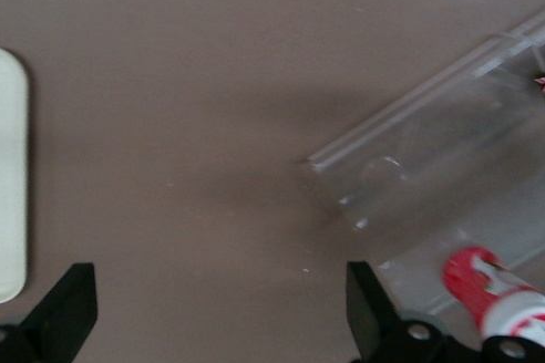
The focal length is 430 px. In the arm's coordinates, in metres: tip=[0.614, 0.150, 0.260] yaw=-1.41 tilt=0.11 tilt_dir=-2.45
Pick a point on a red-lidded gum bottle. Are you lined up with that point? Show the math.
Red-lidded gum bottle: at (506, 304)
Spot straight below the gripper: (225, 113)
Offset right in the picture: about 0.192 m
Offset up in the picture: about -0.109 m
Picture right, in the arm's axes = (cos(yaw), sin(yaw)) = (cos(-1.41), sin(-1.41)) = (0.160, -0.987)
Picture up, in the arm's axes = (-sin(yaw), cos(yaw)) = (0.987, 0.160)
Move = offset right * picture right + offset up * picture up = 0.192 * (0.160, -0.987) + (-0.109) * (0.987, 0.160) = (-0.077, -0.207) m
Goal = tip + move = (0.614, 0.150) + (-0.077, -0.207) = (0.537, -0.057) m
Length of the move = sqrt((-0.077)^2 + (-0.207)^2) = 0.221 m
Lined up (within 0.02 m)? 0.221 >= 0.02, so no
